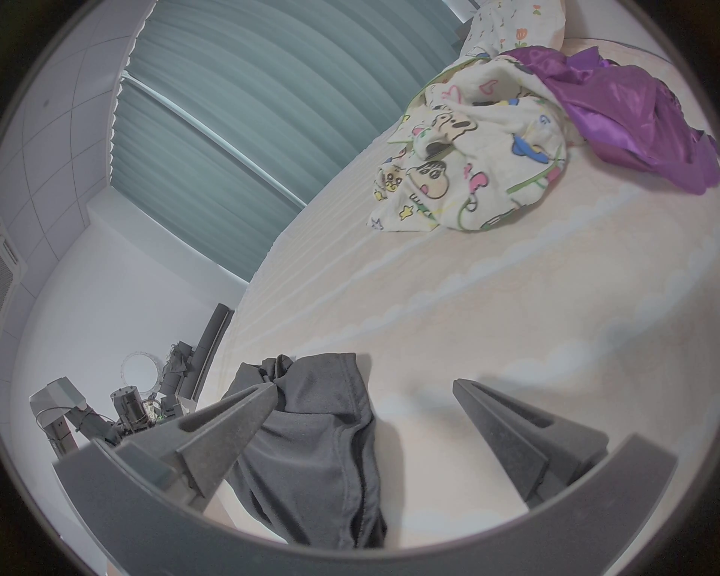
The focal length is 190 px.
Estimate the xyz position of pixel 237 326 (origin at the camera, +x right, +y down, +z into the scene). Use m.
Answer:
(-0.545, 0.167, 0.778)

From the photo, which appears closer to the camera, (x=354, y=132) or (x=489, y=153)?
(x=489, y=153)

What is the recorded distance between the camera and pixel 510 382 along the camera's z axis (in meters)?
0.082

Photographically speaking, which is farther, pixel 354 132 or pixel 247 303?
pixel 354 132

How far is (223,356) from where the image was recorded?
2.322ft

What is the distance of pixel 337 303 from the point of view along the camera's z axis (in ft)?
0.838

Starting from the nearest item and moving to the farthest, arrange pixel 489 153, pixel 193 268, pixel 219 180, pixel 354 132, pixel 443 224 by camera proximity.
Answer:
pixel 489 153, pixel 443 224, pixel 354 132, pixel 219 180, pixel 193 268

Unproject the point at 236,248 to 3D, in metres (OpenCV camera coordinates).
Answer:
(-1.451, -0.470, 2.036)

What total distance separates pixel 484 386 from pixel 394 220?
21.0 centimetres

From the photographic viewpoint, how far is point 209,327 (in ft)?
6.338

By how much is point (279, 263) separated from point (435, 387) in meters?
0.780

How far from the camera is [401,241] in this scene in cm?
22.3

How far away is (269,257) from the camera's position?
1.213 metres

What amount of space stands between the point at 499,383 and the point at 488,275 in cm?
7.4

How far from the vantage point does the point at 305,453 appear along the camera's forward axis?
0.420 feet

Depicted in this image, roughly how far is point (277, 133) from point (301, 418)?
1.675 metres

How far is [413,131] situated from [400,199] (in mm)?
87

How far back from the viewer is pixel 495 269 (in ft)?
0.397

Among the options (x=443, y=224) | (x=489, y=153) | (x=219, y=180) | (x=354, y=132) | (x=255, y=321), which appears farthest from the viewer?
(x=219, y=180)

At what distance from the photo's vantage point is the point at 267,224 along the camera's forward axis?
1.777 m

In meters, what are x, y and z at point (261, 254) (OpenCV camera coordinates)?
(-1.145, -0.399, 2.101)

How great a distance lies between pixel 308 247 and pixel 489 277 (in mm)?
496

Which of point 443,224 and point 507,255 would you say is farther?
point 443,224
